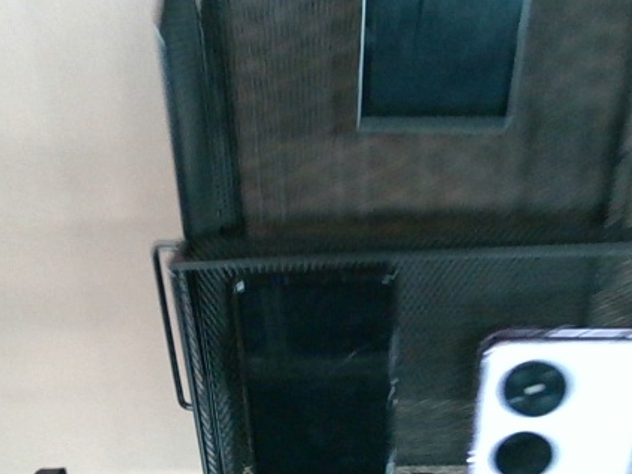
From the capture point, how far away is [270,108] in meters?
0.36

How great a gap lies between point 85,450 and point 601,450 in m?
0.38

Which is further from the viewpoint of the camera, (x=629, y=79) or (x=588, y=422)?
(x=629, y=79)

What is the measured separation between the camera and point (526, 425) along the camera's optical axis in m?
0.28

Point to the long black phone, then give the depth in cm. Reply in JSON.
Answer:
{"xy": [316, 400], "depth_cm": 27.9}

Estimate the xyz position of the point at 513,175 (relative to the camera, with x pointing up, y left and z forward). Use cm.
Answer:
(3.9, -12.4, 37.4)

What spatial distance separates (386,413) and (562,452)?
8.9 cm

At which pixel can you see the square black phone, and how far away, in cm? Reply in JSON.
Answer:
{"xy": [446, 29], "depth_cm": 26.8}

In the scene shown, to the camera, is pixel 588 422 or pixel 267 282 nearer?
pixel 267 282

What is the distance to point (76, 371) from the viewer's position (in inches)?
16.89

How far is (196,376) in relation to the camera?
26.7 centimetres

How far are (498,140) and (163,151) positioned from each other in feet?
0.69

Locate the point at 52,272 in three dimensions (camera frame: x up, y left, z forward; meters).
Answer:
(-0.025, 0.187, 0.399)

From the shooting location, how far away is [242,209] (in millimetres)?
380

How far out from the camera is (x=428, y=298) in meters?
0.41

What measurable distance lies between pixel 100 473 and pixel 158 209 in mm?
247

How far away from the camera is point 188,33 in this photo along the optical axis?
0.863 ft

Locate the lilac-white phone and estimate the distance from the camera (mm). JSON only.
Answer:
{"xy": [570, 410], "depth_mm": 274}

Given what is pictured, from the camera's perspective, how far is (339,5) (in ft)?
1.11
